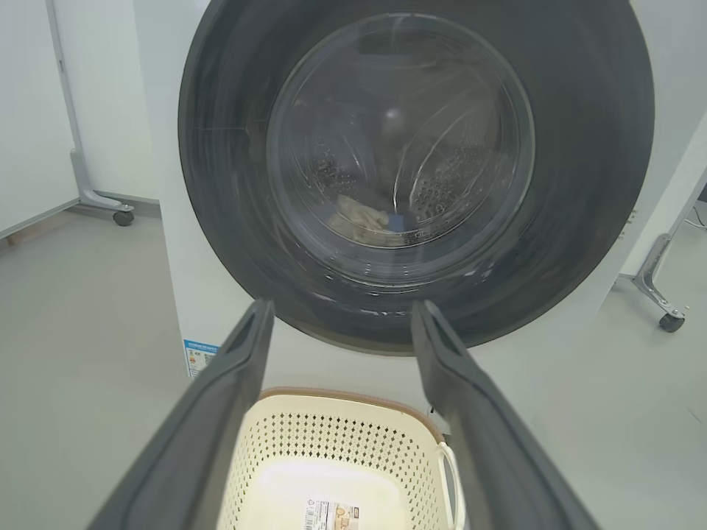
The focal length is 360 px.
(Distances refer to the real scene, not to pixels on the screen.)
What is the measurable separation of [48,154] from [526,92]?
1315mm

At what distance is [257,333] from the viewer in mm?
91

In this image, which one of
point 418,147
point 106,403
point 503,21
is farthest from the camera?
point 106,403

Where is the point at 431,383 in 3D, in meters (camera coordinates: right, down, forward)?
(0.018, 0.028, 0.086)

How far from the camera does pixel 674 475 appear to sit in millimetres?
643

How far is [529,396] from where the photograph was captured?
21.87 inches

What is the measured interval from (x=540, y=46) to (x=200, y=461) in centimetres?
39.1

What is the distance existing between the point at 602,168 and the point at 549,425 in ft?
1.83

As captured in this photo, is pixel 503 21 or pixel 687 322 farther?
pixel 687 322

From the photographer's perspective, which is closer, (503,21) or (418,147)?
(503,21)

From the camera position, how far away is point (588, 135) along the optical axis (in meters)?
0.34

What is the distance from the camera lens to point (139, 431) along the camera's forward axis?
589 mm

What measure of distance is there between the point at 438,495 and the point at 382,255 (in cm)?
31.6

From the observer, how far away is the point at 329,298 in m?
0.47

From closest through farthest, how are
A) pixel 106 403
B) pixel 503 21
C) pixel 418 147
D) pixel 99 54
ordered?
1. pixel 503 21
2. pixel 418 147
3. pixel 106 403
4. pixel 99 54

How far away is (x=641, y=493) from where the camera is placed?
605 mm

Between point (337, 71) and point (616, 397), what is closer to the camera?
point (337, 71)

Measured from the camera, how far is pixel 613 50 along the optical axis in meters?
0.29

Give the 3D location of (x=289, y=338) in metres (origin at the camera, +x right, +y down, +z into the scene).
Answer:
(-0.099, 0.115, 0.554)

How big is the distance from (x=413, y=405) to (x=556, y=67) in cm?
50.2

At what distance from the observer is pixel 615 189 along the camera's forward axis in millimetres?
344

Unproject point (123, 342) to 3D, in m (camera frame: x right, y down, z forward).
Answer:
(-0.497, 0.169, 0.753)

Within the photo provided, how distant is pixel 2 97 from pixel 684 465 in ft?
5.75
